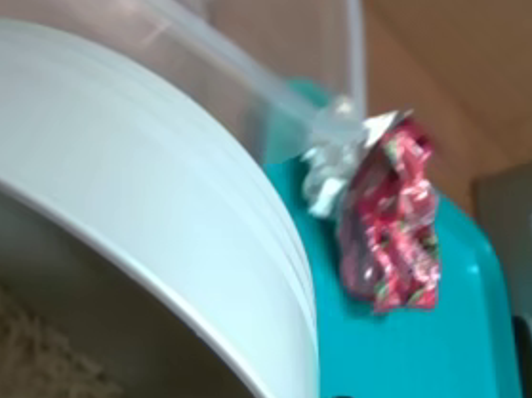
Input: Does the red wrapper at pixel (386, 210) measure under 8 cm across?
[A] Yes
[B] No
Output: A
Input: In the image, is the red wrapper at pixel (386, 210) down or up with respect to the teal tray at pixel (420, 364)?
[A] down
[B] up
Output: B
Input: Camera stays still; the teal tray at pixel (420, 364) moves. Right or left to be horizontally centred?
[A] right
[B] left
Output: B
